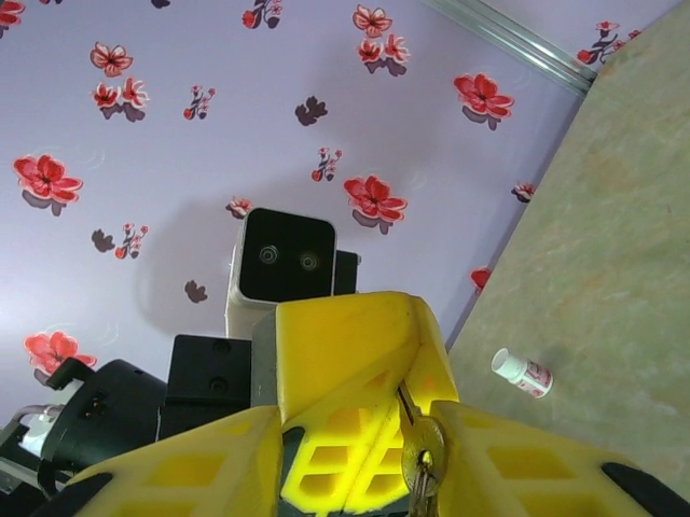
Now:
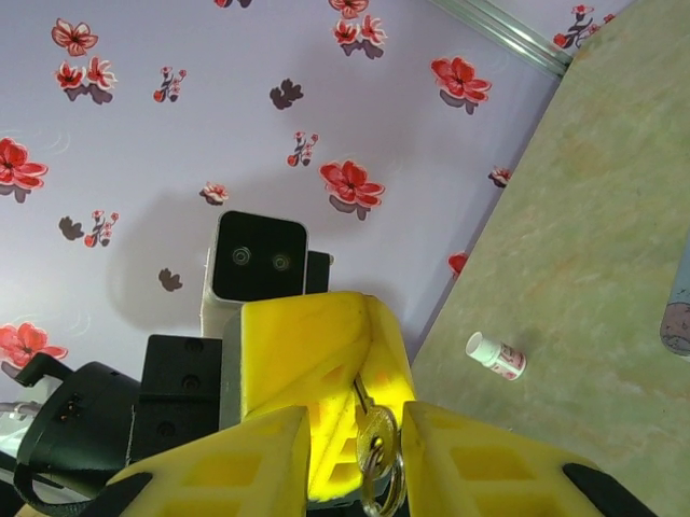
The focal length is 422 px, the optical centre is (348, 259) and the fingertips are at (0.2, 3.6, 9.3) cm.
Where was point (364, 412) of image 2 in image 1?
[410, 421]
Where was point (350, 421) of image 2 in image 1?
[393, 431]
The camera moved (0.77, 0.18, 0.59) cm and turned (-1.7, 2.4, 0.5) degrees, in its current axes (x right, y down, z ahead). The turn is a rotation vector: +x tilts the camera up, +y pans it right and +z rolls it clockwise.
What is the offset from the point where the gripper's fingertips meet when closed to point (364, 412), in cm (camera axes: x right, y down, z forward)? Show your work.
Match in image 1: (410, 421)
Lens distortion: small
With the camera's turn undone = (410, 421) rotated by (1.7, -2.4, -0.5) degrees = (393, 406)
Parallax in x = 393 − 364 = 29 px
Pixels from centre = 393 − 348 = 45 px
Depth = (focal length × move right − pixels from centre × move ahead) / parallax = (422 × 0.77 − 45 × 0.59) / 29 = (324.94 − 26.55) / 29 = 298.39 / 29 = 10.3 cm
Right of the camera = (x − centre x) × depth / focal length = (364 − 348) × 10.3 / 422 = 0.4 cm
Down from the camera = (y − centre y) × depth / focal length = (412 − 259) × 10.3 / 422 = 3.7 cm
Offset = (right, down, depth) − fingertips = (0.4, 3.7, 10.3) − (0.2, 3.6, 9.3) = (0.2, 0.1, 1.0) cm
Would closing now pinch that exact spot? maybe
